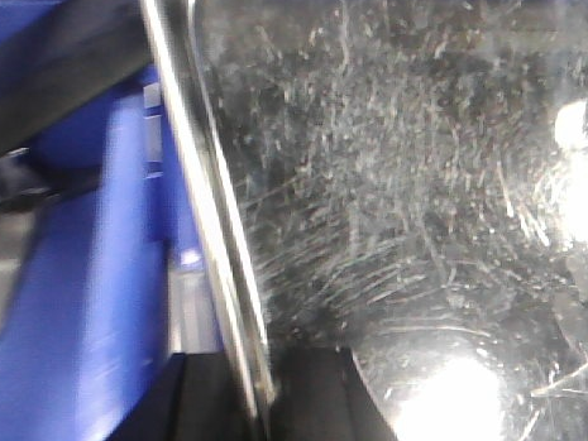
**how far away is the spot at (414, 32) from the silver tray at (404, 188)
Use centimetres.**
4.2 centimetres.

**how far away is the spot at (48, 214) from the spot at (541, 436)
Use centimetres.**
45.3 centimetres.

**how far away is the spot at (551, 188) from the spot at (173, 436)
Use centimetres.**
13.3 centimetres.

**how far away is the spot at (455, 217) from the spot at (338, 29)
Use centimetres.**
5.8 centimetres.

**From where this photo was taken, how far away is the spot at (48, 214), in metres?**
0.525 metres.

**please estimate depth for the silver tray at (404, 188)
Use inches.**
6.5 inches.

